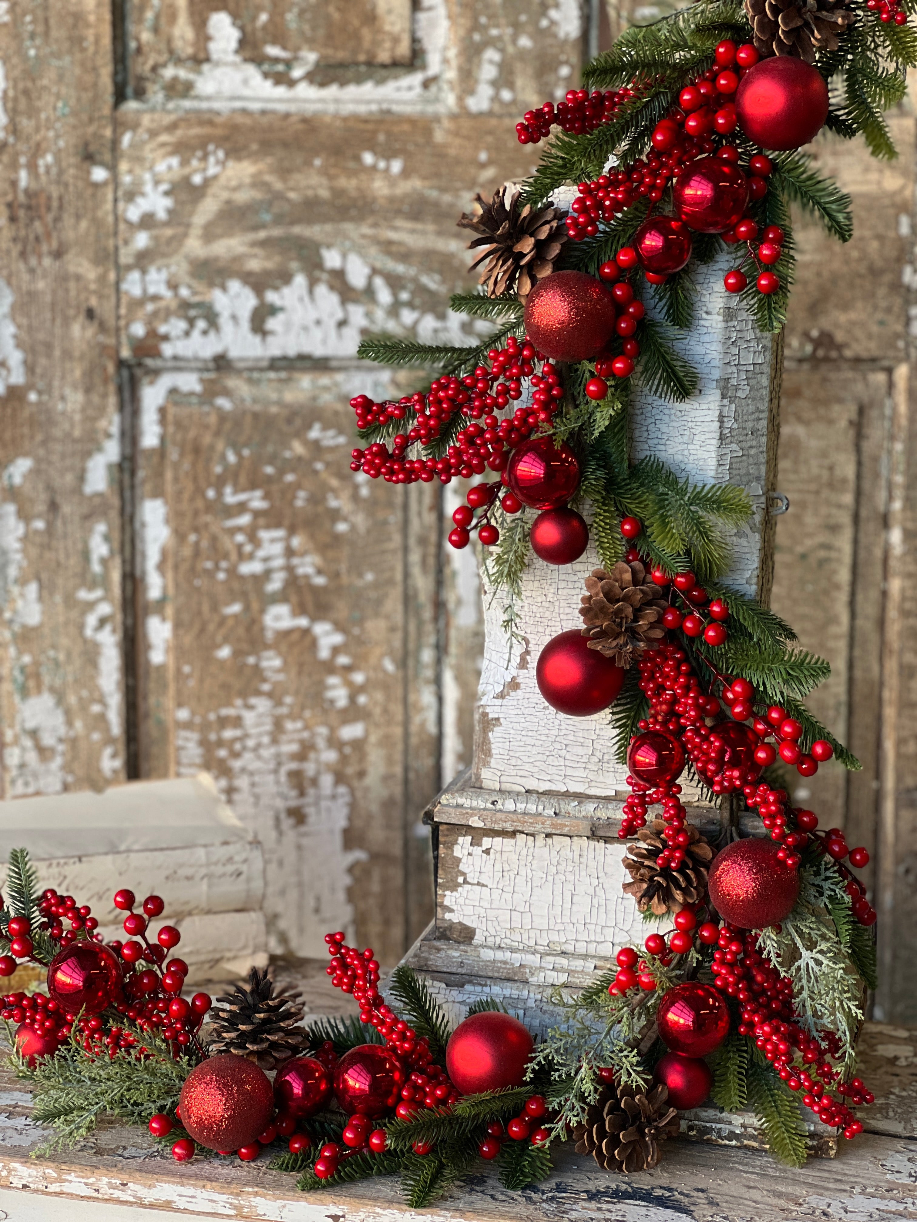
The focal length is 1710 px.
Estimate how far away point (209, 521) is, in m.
1.70
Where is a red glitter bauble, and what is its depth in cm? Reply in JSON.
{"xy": [570, 315], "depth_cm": 106.5}
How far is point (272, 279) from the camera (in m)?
1.66
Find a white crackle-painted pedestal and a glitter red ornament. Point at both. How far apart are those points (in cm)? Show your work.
White crackle-painted pedestal: pixel (567, 765), depth ≈ 115.9 cm
Glitter red ornament: pixel (226, 1102), depth ≈ 105.4 cm
Difference in the image plane ≈ 29.5 cm
Depth difference = 115.9 - 105.4 = 10.5 cm
Total distance = sqrt(difference in the image plane^2 + depth difference^2) = sqrt(29.5^2 + 10.5^2) = 31.3 cm
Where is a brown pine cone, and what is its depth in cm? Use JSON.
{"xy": [514, 242], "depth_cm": 110.6}
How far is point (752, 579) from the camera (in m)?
1.13
